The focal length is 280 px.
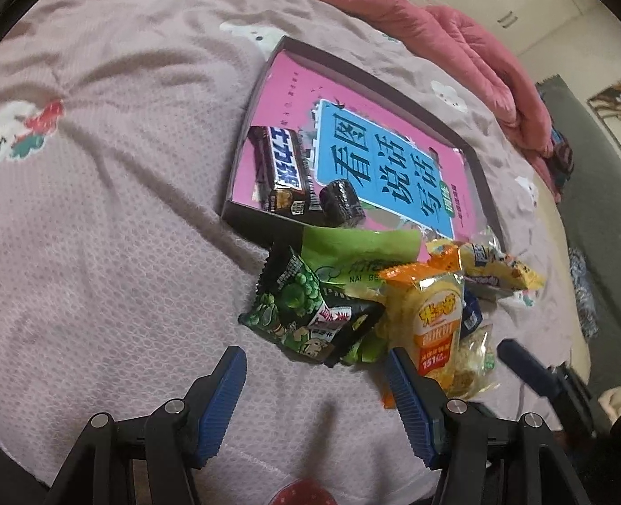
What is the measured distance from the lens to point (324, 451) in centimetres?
13.3

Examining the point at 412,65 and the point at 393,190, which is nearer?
the point at 393,190

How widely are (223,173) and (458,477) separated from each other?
7.22 inches

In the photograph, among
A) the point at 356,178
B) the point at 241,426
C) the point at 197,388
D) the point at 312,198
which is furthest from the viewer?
the point at 356,178

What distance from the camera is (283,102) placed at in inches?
8.49

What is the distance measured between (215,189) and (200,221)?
28 mm

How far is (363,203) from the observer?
21.5 cm

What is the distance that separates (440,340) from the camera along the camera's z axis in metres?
0.143

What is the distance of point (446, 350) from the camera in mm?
148

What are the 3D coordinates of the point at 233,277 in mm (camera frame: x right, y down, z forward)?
(-41, 13, 144)

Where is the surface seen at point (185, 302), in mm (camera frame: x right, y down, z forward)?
(-62, 24, 125)

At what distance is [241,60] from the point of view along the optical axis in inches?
7.87

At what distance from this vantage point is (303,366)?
147 mm

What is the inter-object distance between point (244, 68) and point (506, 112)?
36.11 inches

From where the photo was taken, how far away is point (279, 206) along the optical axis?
0.162 meters

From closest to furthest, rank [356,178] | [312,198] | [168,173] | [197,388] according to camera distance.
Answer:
[197,388] < [168,173] < [312,198] < [356,178]

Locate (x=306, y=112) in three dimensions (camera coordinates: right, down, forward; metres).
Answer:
(-0.005, -0.125, 0.226)

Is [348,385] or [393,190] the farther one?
[393,190]

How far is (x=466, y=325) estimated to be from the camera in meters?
0.170

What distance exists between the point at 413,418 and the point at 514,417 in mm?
312

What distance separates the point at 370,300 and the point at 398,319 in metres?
0.019

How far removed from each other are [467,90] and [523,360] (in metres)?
0.575

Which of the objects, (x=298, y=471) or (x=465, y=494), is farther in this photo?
(x=298, y=471)
